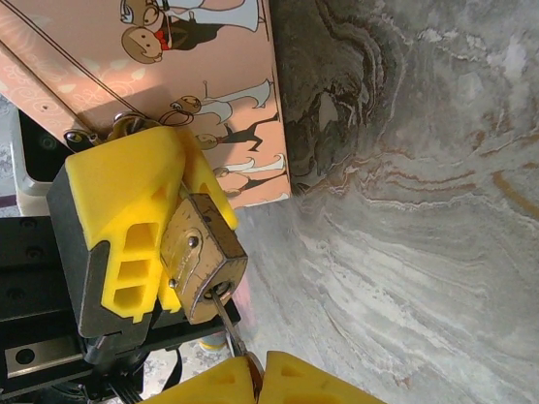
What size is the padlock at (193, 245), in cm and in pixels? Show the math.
True span: about 3.2 cm
Edge pixels: (175, 211), (225, 301)
Span in pixels = sqrt((225 - 175)^2 + (301 - 211)^2) = 103 px
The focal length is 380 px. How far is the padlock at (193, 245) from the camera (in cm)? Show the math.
Depth = focal length * true span / span in pixels = 380 * 3.2 / 103 = 11.8 cm
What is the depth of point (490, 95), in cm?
9.6
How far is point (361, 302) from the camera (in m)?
0.17
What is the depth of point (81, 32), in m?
0.10
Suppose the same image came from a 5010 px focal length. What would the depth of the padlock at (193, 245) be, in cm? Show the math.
Depth = focal length * true span / span in pixels = 5010 * 3.2 / 103 = 155.7 cm
